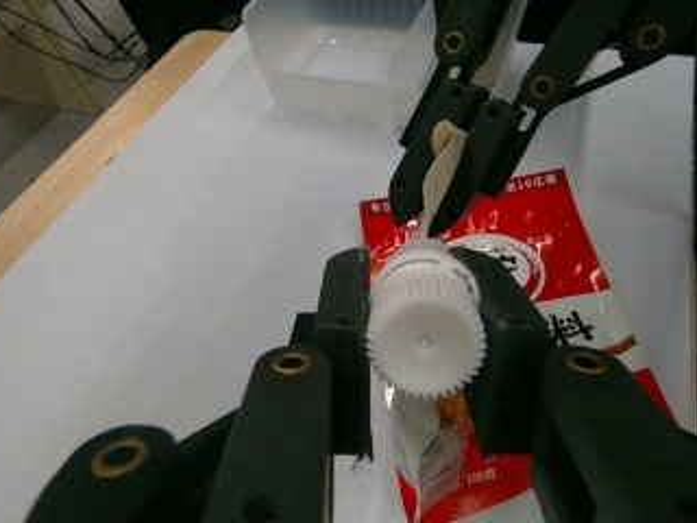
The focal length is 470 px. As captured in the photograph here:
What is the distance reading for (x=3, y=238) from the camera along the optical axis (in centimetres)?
43.8

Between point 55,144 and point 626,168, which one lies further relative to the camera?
point 55,144

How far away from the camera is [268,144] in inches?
17.32

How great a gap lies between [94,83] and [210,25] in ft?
1.56

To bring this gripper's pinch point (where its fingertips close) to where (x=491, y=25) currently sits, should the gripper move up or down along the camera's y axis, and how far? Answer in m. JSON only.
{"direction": "up", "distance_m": 0.066}

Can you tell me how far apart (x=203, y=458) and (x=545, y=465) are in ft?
0.16

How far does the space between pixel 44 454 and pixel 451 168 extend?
0.31 meters

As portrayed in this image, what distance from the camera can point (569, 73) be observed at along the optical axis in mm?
104

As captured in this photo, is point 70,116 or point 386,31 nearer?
point 386,31

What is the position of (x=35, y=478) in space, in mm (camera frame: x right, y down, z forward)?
(-188, 131, 287)

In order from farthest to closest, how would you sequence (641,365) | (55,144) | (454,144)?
(55,144), (641,365), (454,144)

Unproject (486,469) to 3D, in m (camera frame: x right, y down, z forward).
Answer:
(0.071, 0.106, 0.238)

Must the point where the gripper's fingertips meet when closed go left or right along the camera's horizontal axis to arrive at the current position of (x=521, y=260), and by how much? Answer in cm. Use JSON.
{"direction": "right", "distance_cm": 10.7}

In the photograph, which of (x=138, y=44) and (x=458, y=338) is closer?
(x=458, y=338)

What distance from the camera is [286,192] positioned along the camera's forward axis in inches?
15.78

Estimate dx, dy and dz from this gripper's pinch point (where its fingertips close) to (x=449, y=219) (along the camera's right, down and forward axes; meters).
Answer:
(0.014, -0.018, 0.015)

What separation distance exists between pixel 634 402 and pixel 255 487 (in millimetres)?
49

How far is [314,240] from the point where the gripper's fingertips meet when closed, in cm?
25.8

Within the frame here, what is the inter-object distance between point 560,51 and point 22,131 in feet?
6.10

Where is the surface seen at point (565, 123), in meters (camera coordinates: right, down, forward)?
(0.190, -0.121, 0.406)

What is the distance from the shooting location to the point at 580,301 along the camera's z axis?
30.0 cm

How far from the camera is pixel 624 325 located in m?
0.28

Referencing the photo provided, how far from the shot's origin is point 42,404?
12.39 inches

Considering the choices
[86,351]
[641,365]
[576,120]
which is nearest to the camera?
[641,365]

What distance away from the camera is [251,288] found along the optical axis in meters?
0.35

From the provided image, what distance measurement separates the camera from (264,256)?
364mm

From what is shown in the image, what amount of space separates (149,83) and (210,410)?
429 mm
